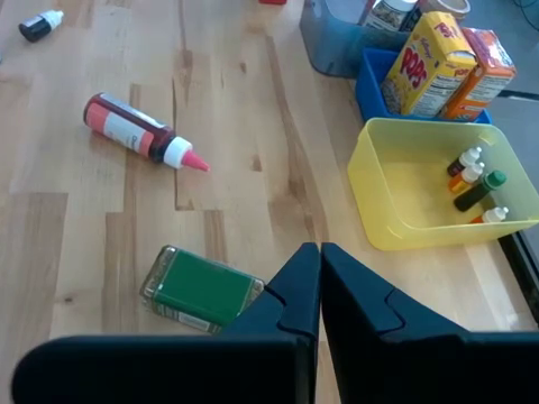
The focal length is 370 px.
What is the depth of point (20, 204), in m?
0.296
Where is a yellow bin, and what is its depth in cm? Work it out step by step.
Pixel: (408, 149)
Edge pixels: (353, 187), (524, 171)
Span in the image = √((524 - 353)² + (187 - 171)²) = 172 px
Real span ≈ 18.9 cm
Depth = focal length × real span / span in the image = 370 × 18.9 / 172 = 40.7 cm
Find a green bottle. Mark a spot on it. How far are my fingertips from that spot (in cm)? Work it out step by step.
Where the fingertips would meet: pixel (327, 263), depth ≈ 10.9 cm
Green bottle: pixel (492, 181), depth ≈ 38.4 cm
Ahead = object depth - fingertip depth = 38.4 - 10.9 = 27.5 cm
Right of the fingertips ≈ 20.1 cm
Down from the fingertips ≈ -4.0 cm
Total distance = √(ahead² + right² + down²) = √(27.5² + 20.1² + (-4.0)²) = 34.3 cm
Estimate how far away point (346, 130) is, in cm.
44.6
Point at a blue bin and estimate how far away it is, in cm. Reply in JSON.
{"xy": [377, 60], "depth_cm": 45.4}
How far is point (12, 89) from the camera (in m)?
0.346
